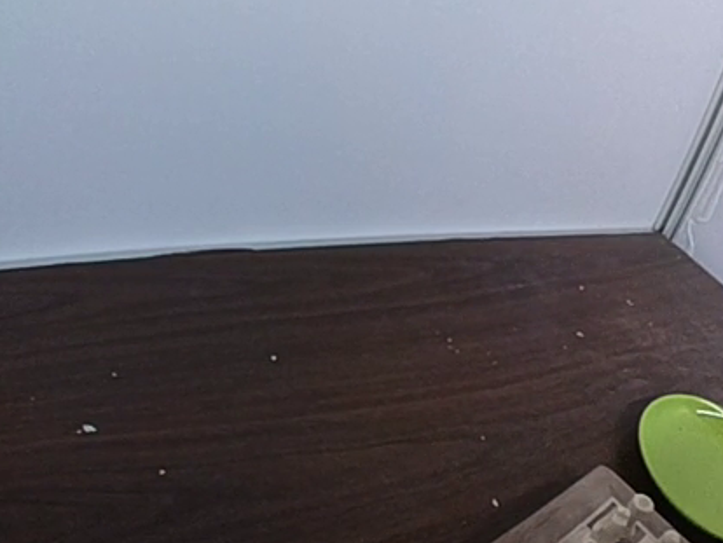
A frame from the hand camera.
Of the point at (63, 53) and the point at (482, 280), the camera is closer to the point at (63, 53).
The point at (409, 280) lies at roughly 0.525m from the camera.
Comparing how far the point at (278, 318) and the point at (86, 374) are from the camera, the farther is the point at (278, 318).
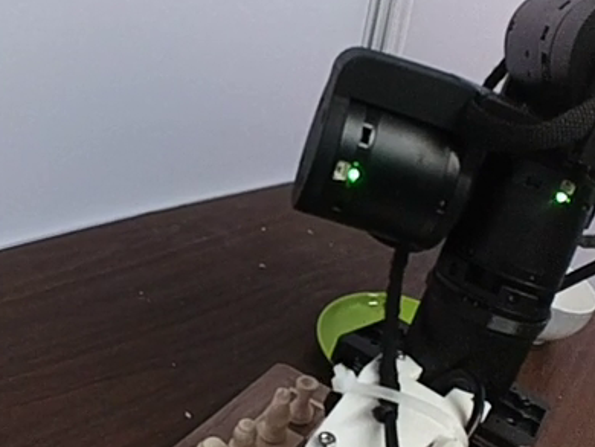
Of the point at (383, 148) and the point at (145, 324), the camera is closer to the point at (383, 148).
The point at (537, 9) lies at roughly 0.191m from the camera.
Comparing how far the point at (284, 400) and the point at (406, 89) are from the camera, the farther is the point at (284, 400).
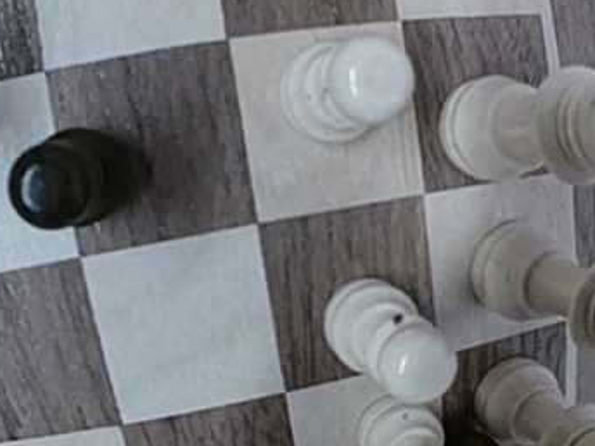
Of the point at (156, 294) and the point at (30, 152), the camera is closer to the point at (30, 152).
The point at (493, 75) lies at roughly 0.101m from the camera.
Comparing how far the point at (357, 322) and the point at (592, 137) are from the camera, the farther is the point at (357, 322).
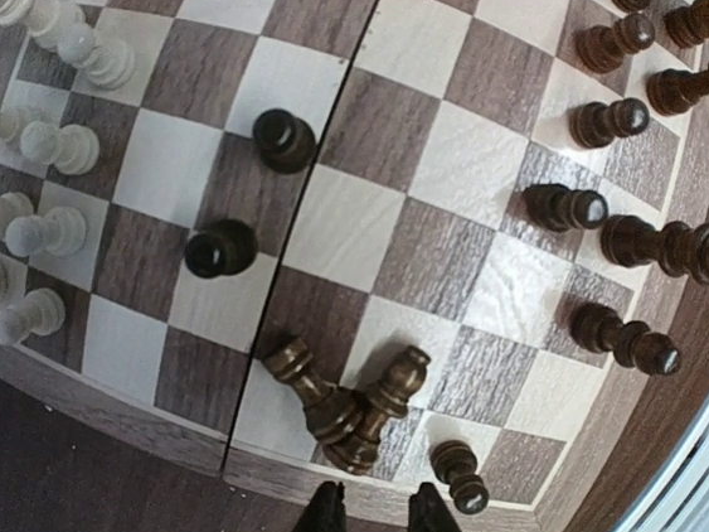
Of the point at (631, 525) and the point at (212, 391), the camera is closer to the point at (212, 391).
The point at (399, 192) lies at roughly 0.120m from the camera.
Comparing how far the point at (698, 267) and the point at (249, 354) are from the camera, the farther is the point at (249, 354).
